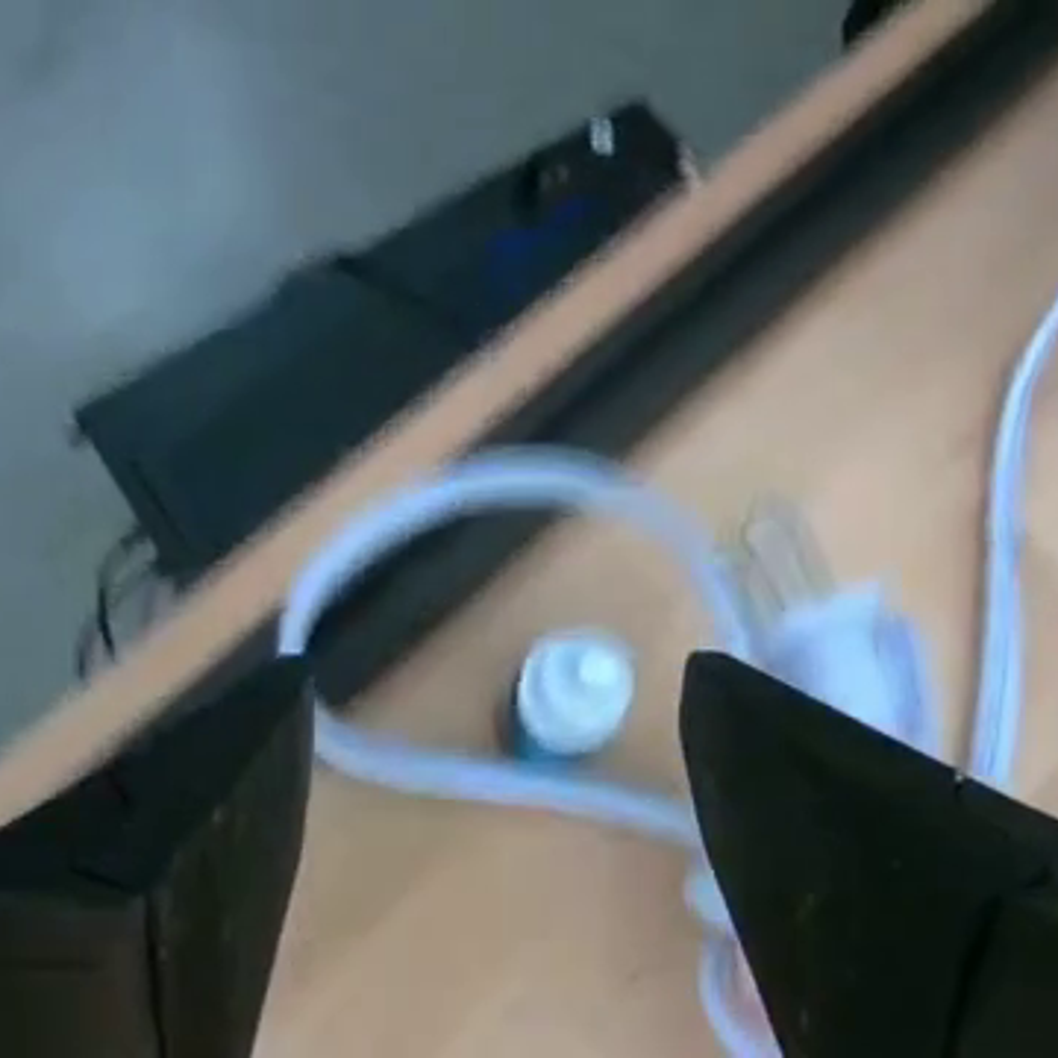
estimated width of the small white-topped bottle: 1.9 centimeters
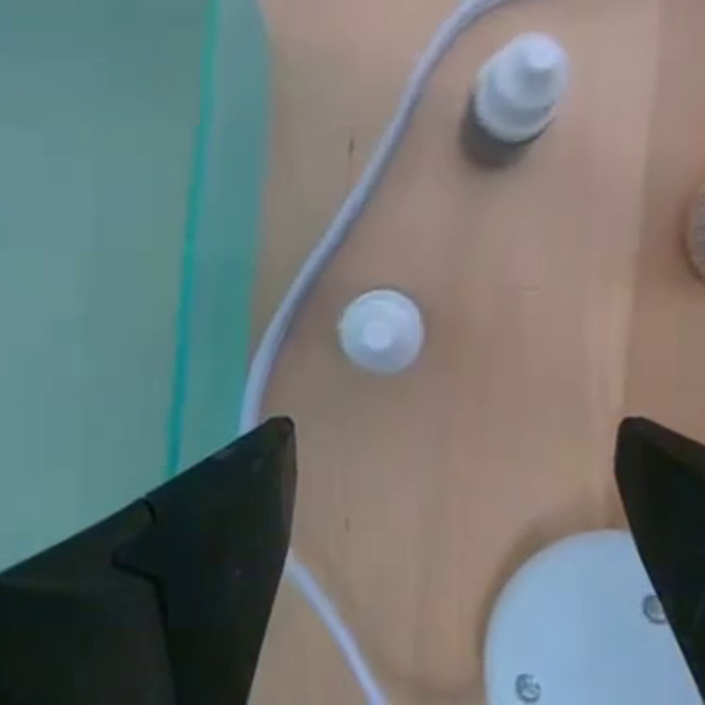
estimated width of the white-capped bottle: 1.7 centimeters
